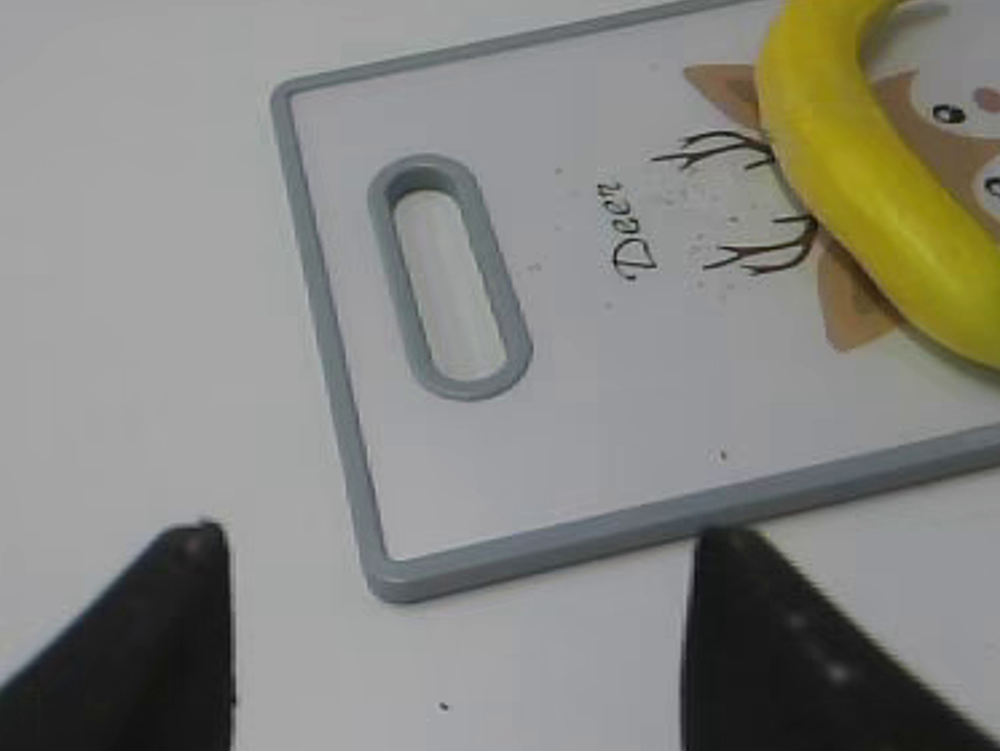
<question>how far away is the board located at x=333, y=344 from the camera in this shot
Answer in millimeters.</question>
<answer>429 mm.</answer>
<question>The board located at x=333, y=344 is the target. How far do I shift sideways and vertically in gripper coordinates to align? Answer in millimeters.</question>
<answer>Left: 36 mm, down: 98 mm.</answer>
